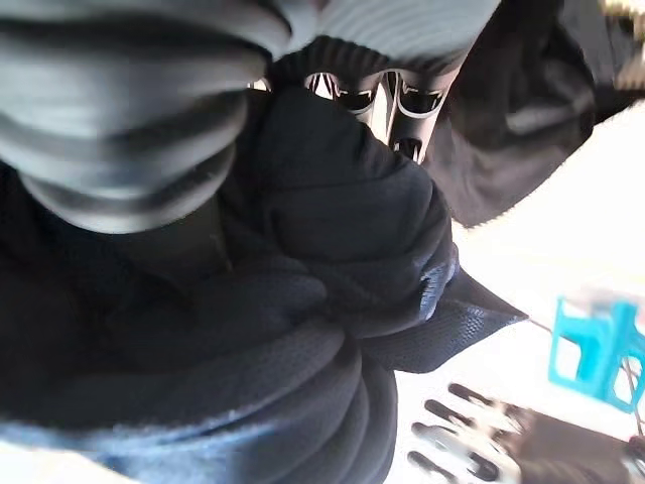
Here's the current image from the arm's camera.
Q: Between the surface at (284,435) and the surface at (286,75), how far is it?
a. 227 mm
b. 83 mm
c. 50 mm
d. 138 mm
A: b
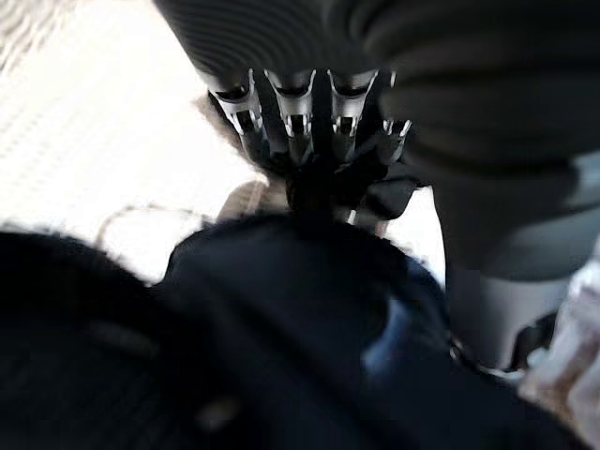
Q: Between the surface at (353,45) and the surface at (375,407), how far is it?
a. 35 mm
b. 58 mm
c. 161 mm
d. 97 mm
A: d
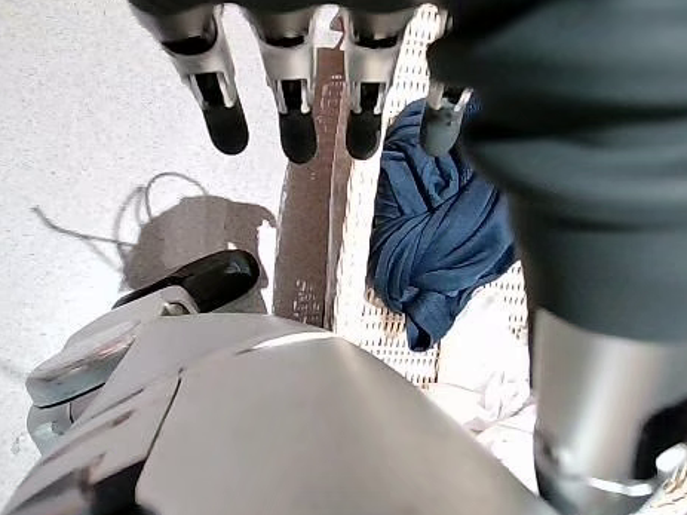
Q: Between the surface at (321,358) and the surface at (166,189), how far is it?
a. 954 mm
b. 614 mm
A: b
